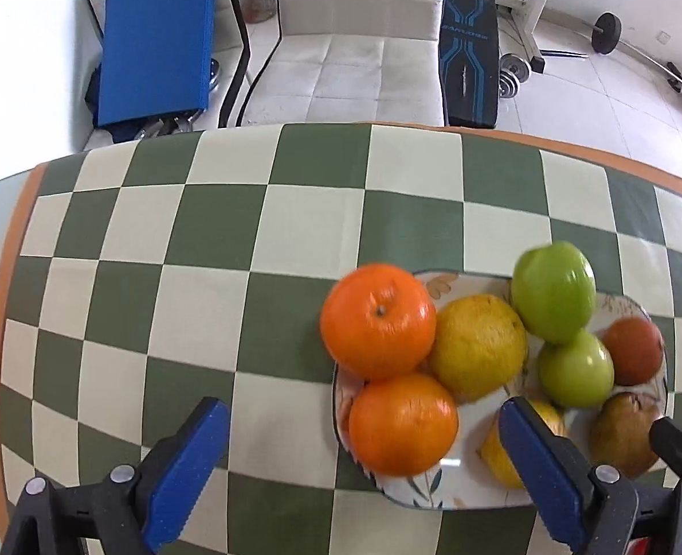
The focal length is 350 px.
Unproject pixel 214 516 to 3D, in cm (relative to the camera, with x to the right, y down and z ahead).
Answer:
(-10.0, 17.9, 20.9)

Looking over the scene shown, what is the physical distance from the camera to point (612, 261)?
0.808ft

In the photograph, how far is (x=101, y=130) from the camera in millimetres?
710

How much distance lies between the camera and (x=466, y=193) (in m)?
0.27

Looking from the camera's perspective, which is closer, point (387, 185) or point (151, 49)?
point (387, 185)

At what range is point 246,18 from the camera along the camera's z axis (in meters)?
1.37

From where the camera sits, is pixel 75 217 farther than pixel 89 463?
Yes

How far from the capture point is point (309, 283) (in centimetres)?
25.5

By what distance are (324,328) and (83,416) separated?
0.25 m

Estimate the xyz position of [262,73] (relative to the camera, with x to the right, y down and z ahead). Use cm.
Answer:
(-18.8, -47.7, 70.9)

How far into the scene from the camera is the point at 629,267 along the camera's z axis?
0.800 ft

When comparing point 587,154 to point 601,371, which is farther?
point 587,154

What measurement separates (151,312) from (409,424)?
0.707 ft

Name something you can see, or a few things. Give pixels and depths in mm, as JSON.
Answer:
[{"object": "white chair", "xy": [359, 24], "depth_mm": 709}, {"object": "yellow citrus", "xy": [476, 348], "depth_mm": 174}]

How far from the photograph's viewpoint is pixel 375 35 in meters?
0.73

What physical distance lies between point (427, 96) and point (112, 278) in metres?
0.67

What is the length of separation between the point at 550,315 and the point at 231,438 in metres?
0.23

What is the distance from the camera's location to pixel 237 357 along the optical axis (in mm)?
243
